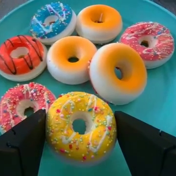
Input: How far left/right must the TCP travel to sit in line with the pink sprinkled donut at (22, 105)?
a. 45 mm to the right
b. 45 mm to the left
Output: b
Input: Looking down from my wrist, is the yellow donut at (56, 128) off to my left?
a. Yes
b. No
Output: a
